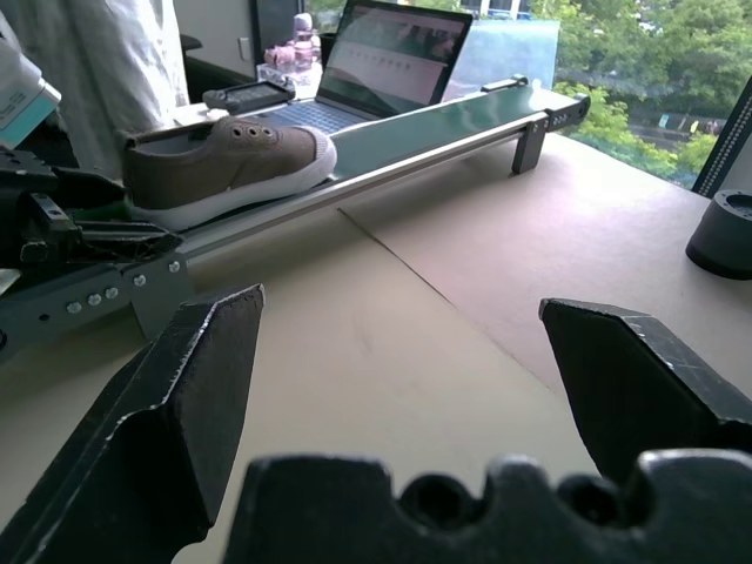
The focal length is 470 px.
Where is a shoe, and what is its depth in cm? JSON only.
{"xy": [181, 181], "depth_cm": 32.0}
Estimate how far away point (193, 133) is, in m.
0.35
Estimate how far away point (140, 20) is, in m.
0.82
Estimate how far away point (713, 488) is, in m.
0.05
